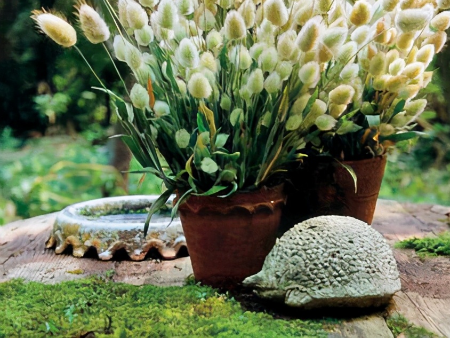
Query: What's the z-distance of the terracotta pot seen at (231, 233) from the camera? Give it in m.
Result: 1.107 metres
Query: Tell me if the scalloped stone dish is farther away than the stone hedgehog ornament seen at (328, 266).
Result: Yes
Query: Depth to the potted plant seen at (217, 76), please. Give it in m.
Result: 1.127 metres
